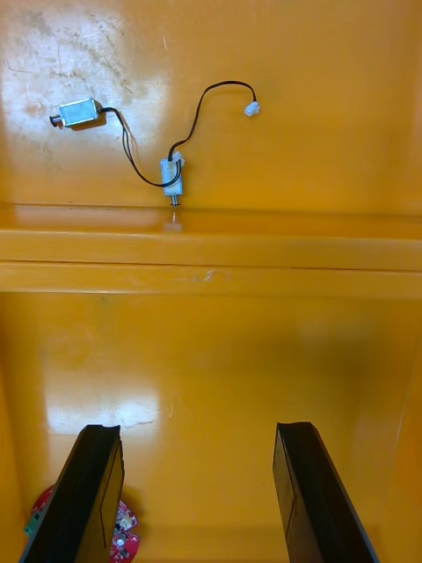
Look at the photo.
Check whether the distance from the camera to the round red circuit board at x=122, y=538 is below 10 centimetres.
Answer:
no
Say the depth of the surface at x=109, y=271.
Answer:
16.3 centimetres
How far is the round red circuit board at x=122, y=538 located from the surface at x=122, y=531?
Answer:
0.5 centimetres
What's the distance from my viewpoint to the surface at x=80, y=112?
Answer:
19.3 centimetres
